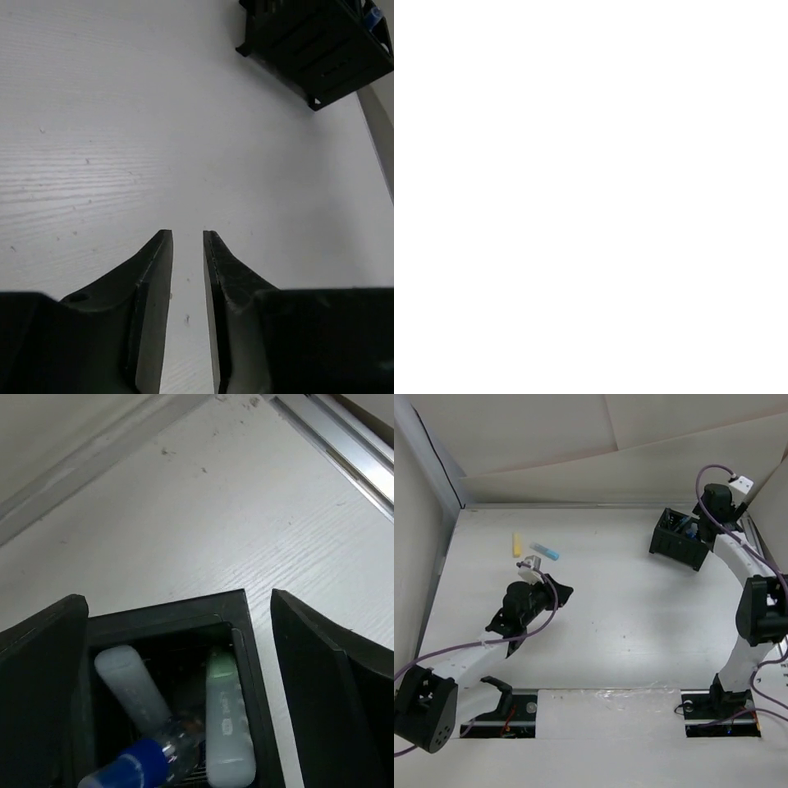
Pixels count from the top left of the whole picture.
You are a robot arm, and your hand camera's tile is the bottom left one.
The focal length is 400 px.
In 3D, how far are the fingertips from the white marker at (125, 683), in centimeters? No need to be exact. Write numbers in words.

eight centimetres

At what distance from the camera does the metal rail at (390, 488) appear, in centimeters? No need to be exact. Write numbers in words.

thirty-six centimetres

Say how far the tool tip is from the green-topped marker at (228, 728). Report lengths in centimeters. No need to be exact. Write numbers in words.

eight centimetres

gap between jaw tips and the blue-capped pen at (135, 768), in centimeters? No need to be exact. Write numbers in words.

nine centimetres

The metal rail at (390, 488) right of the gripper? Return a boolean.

true

